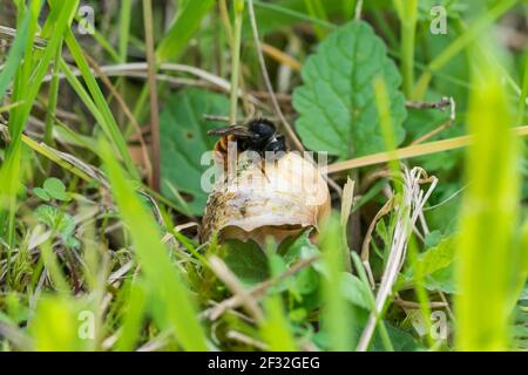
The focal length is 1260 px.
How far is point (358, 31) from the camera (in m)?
0.229
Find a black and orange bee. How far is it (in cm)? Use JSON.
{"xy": [250, 137], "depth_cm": 20.2}
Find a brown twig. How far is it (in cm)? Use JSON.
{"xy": [256, 290], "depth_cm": 16.2}
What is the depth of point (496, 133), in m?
0.131
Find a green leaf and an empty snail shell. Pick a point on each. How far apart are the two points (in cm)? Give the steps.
Green leaf: at (347, 94), depth ≈ 22.6 cm
Empty snail shell: at (266, 200), depth ≈ 18.5 cm
Offset across the image ≈ 2.4 cm
Depth offset = 22.6 - 18.5 = 4.1 cm
Total distance = √(offset across the image² + depth offset²) = √(2.4² + 4.1²) = 4.8 cm
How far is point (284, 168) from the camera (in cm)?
19.1
